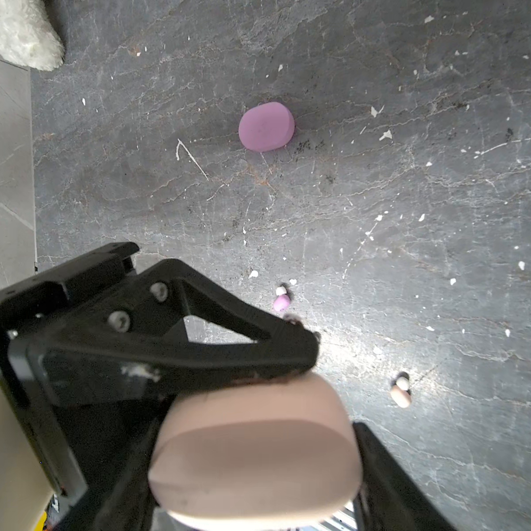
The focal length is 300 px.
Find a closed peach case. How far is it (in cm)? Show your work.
Pixel: (252, 441)
Edge pixels: (148, 478), (355, 440)
Size in pixels = sqrt((355 - 148)**2 + (478 - 440)**2) = 210 px
True size ~ 5.6 cm
Distance from the camera = focal length * true size / size in pixels = 300 * 5.6 / 210 = 8.0 cm
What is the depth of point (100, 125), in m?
0.452
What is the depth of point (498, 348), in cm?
26.8
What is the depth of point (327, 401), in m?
0.083
